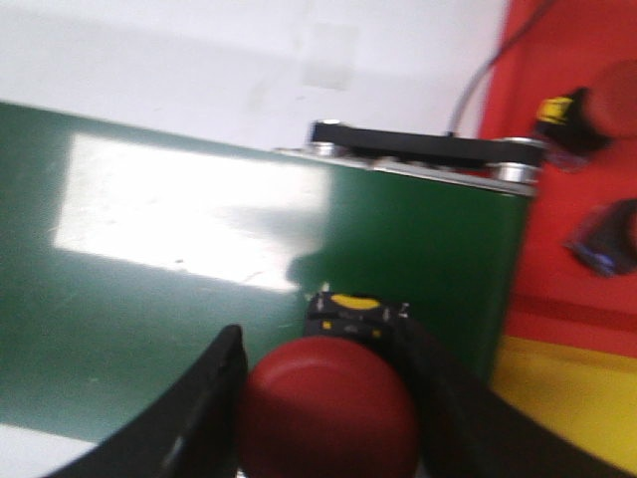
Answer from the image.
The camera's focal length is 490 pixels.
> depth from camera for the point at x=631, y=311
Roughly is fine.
The camera sees the point at x=631, y=311 at a depth of 29 centimeters.
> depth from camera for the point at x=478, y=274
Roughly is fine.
The camera sees the point at x=478, y=274 at a depth of 23 centimeters.
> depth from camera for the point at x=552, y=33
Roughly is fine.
The camera sees the point at x=552, y=33 at a depth of 31 centimeters.
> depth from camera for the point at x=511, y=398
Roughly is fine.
The camera sees the point at x=511, y=398 at a depth of 29 centimeters.
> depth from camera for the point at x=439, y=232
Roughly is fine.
The camera sees the point at x=439, y=232 at a depth of 23 centimeters.
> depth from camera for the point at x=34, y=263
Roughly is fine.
The camera sees the point at x=34, y=263 at a depth of 24 centimeters.
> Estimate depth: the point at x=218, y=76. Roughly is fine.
The camera sees the point at x=218, y=76 at a depth of 31 centimeters.
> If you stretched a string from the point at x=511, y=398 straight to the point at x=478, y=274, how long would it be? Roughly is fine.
From the point at x=511, y=398 to the point at x=478, y=274 it is 11 centimeters.
